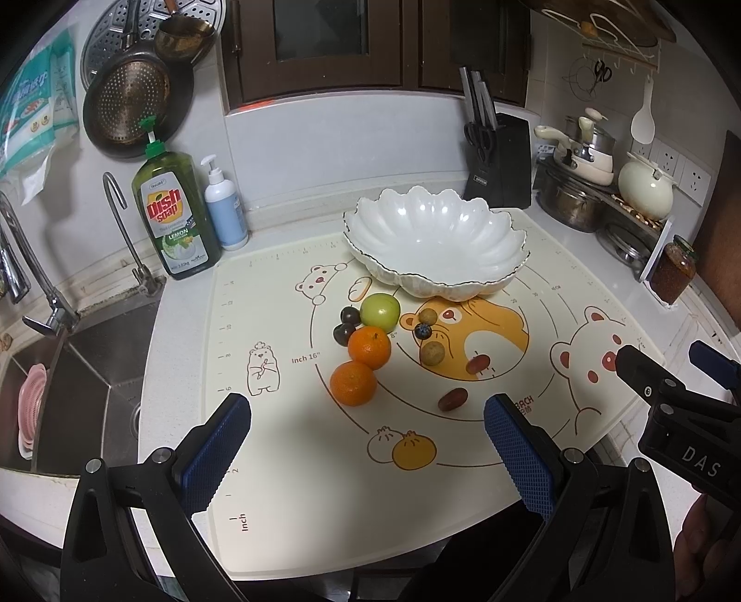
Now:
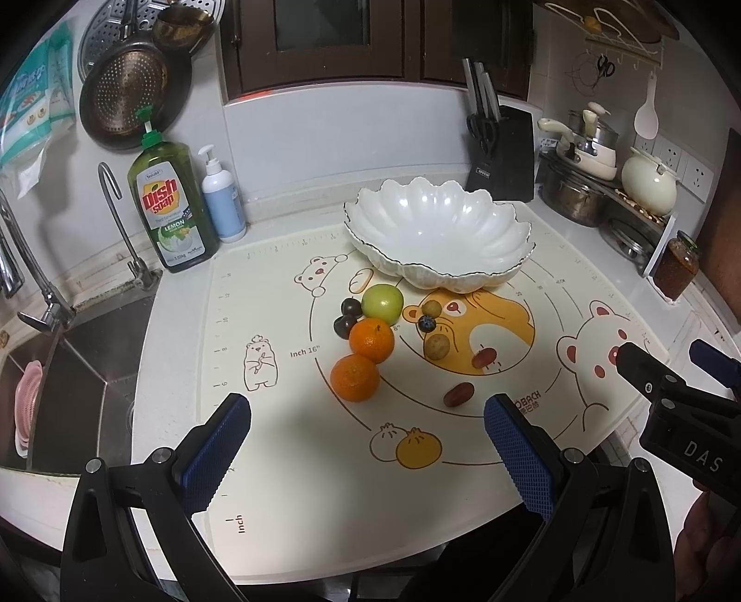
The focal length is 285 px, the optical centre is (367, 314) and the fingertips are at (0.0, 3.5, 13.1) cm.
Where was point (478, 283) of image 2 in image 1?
[472, 292]
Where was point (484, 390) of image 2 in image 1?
[477, 395]
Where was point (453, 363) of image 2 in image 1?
[448, 369]
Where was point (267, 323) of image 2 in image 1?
[269, 330]
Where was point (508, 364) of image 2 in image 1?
[501, 370]
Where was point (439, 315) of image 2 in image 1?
[435, 323]
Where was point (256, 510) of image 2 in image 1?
[258, 510]
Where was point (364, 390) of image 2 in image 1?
[362, 395]
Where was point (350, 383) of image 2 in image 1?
[348, 388]
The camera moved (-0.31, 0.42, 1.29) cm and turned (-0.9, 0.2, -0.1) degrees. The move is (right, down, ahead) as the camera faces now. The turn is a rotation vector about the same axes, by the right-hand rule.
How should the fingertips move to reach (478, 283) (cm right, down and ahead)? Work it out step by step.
Match in image 1: (472, 292)
Lens distortion: small
Without the rotation = (472, 292) rotated by (0.9, -0.2, 0.1) degrees = (471, 288)
Parallax in x = 471 - 478 = -7 px, too small to triangulate
Estimated depth ≈ 30.9 cm
Right of the camera ≈ 12.8 cm
Down from the camera ≈ -3.6 cm
From the fingertips = (right, down, depth) - fingertips = (12.8, -3.6, 30.9) - (0.0, 3.5, 13.1) = (12.8, -7.1, 17.8) cm
Between the fingers? no
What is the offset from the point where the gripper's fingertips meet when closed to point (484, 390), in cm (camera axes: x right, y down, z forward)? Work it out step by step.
Match in image 1: (477, 395)
Lens distortion: small
Without the rotation = (477, 395) rotated by (0.9, -0.2, 0.1) degrees = (475, 390)
Parallax in x = 475 - 484 = -9 px, too small to triangulate
Estimated depth ≈ 27.5 cm
Right of the camera ≈ 12.3 cm
Down from the camera ≈ 7.9 cm
From the fingertips = (right, down, depth) - fingertips = (12.3, 7.9, 27.5) - (0.0, 3.5, 13.1) = (12.3, 4.4, 14.4) cm
Between the fingers? no
